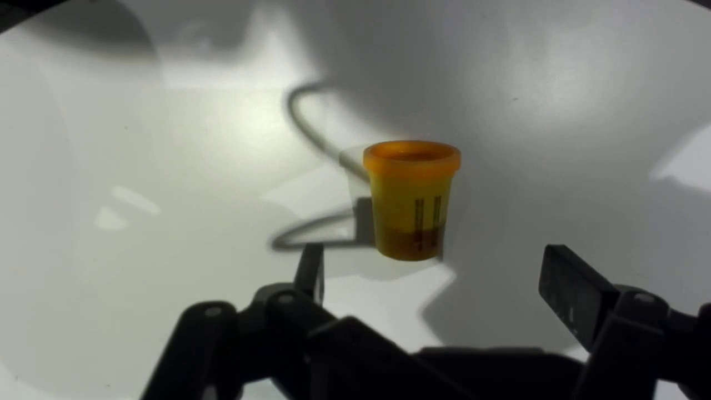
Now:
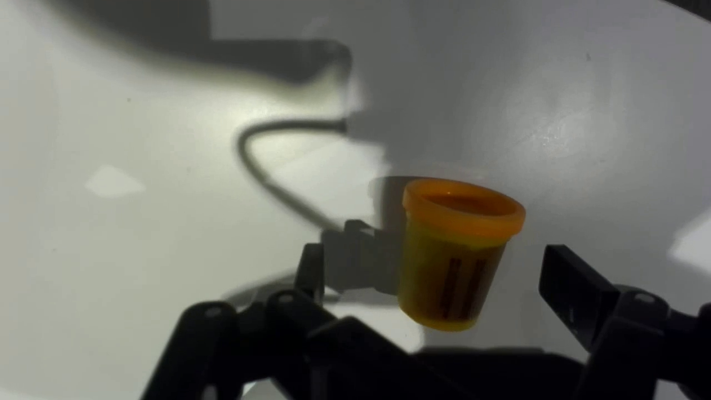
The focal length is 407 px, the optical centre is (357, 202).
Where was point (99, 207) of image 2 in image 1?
[123, 222]
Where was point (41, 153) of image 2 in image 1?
[68, 186]
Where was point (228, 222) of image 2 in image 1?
[229, 213]
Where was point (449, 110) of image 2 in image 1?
[392, 80]
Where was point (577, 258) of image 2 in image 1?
on the gripper
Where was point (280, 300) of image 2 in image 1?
on the gripper
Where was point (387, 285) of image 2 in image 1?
[373, 241]
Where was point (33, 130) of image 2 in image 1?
[58, 169]
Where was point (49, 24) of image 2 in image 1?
[52, 80]
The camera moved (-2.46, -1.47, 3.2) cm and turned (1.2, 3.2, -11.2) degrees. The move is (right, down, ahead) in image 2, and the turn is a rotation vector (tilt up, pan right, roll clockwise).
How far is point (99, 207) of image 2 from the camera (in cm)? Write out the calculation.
In image 1: (123, 222)
Lens distortion: small
With the camera's turn undone = (123, 222) rotated by (-1.2, -3.2, 11.2) degrees = (92, 182)
Disparity in y = 182 - 207 = -25 px
Pixels from centre = 182 - 202 = -20 px
Depth = (focal length · move down - pixels from centre · move ahead) / disparity = (407 · (-1.47) - (-20) · 3.2) / (-25) = (-598.29 - (-64)) / (-25) = -534.29 / (-25) = 21.4 cm
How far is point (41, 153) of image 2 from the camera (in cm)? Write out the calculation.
In image 1: (68, 186)
Lens distortion: small
With the camera's turn undone = (68, 186) rotated by (-1.2, -3.2, 11.2) degrees = (41, 134)
Disparity in y = 134 - 153 = -19 px
Pixels from centre = 134 - 202 = -68 px
Depth = (focal length · move down - pixels from centre · move ahead) / disparity = (407 · (-1.47) - (-68) · 3.2) / (-19) = (-598.29 - (-217.6)) / (-19) = -380.69 / (-19) = 20.0 cm
